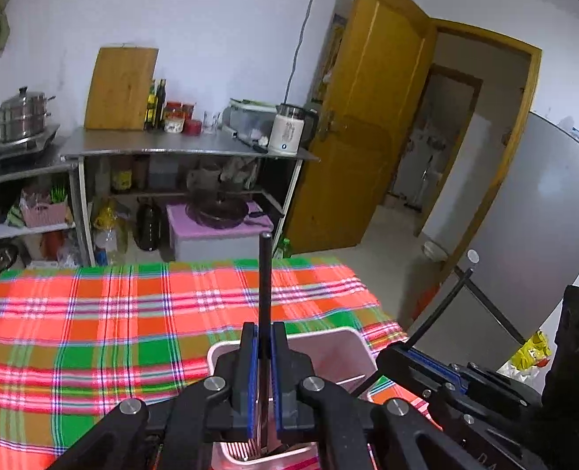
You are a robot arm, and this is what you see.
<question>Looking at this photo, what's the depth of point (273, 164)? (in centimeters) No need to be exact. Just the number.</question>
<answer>161</answer>
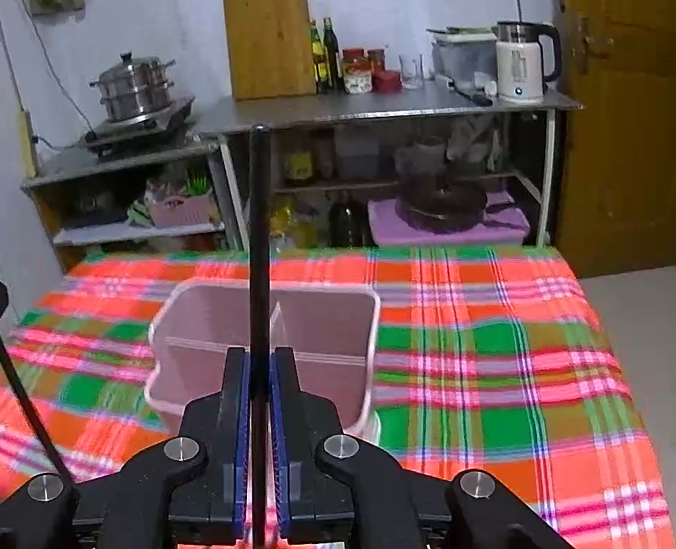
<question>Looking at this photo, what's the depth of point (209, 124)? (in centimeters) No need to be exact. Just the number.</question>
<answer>126</answer>
